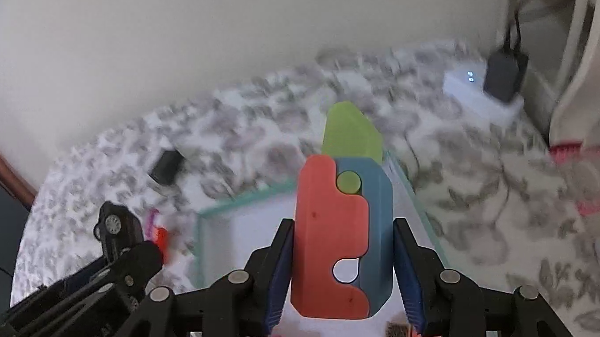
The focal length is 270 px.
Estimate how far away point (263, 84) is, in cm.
47.2
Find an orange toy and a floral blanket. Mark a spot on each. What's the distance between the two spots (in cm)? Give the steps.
Orange toy: pixel (331, 218), depth ~ 10.9 cm
Floral blanket: pixel (489, 186), depth ~ 27.5 cm
Difference in the image plane ~ 17.3 cm
Depth difference = 27.5 - 10.9 = 16.6 cm
Distance = sqrt(difference in the image plane**2 + depth difference**2) = sqrt(17.3**2 + 16.6**2) = 24.0 cm
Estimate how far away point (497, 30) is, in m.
0.470
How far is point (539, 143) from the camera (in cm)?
29.3
